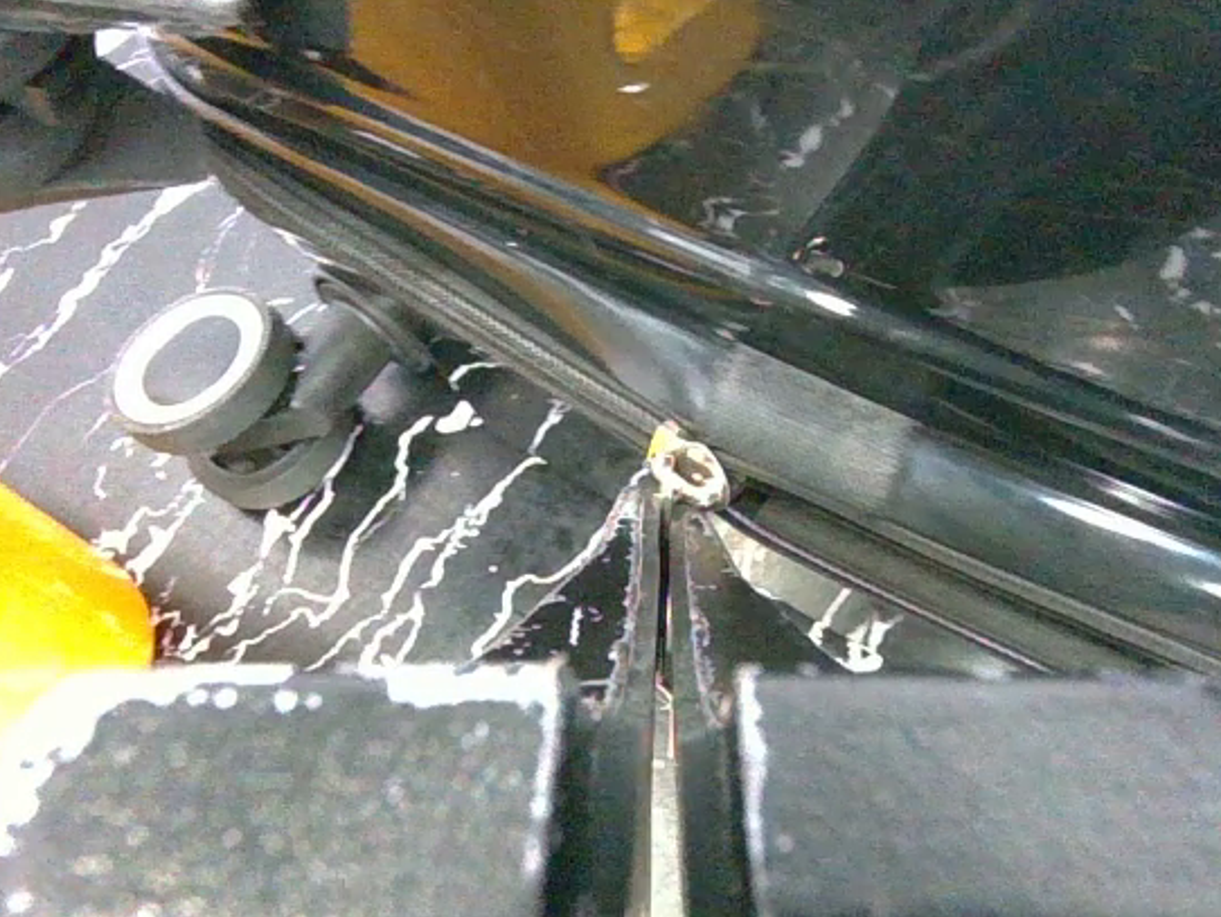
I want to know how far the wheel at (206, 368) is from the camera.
25.3 centimeters
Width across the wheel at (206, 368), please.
5.1 centimeters
